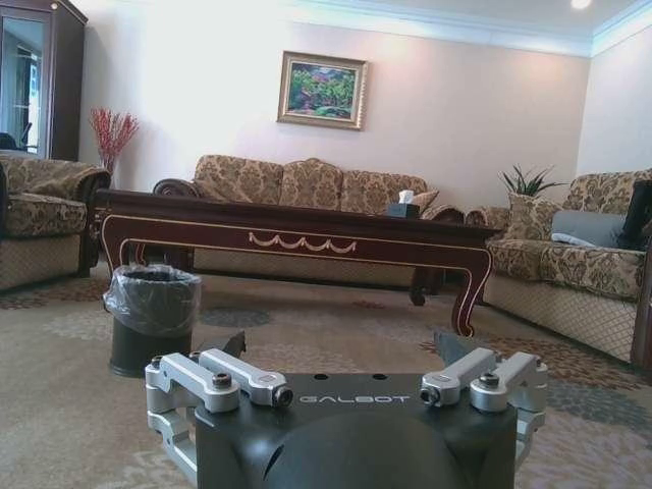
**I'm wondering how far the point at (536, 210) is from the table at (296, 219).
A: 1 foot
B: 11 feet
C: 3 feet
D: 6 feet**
D: 6 feet

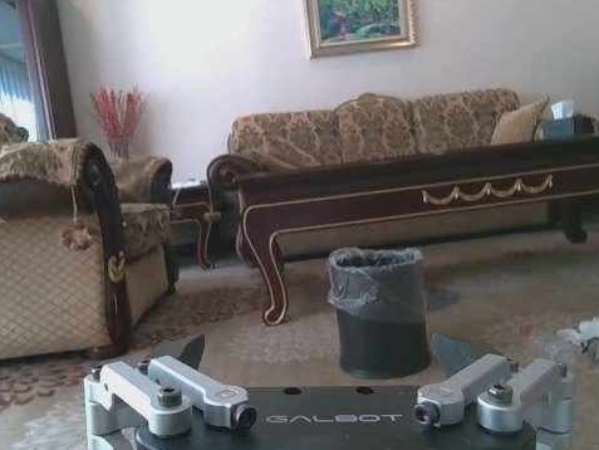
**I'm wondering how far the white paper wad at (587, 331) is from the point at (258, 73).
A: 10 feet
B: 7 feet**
A: 10 feet

